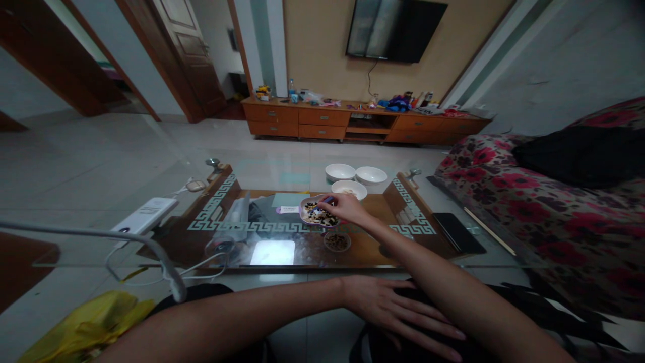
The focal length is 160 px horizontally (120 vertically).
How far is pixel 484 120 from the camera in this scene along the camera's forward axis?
1.822 m

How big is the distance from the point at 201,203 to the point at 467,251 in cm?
88.6

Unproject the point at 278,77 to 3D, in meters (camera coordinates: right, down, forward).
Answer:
(-0.431, -1.434, 1.623)

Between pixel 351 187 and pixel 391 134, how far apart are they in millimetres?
1691

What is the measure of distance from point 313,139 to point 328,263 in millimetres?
1641

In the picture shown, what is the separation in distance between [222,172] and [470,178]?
58.72 inches

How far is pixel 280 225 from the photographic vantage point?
0.452 m

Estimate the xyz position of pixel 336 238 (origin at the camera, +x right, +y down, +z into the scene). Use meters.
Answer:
(0.077, 0.352, 0.742)

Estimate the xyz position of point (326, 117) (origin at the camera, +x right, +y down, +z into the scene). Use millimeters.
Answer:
(64, -863, 1573)

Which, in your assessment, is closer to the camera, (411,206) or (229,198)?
(411,206)

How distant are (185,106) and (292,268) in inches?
104.73

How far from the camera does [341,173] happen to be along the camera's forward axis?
0.623m

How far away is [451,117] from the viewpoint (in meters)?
1.723

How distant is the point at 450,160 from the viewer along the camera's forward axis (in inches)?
49.57

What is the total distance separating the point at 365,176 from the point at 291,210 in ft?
1.168

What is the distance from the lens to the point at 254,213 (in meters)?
0.721

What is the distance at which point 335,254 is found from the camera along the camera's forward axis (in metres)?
0.659

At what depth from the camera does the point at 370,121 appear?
2091 millimetres

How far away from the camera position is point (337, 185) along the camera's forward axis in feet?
1.832
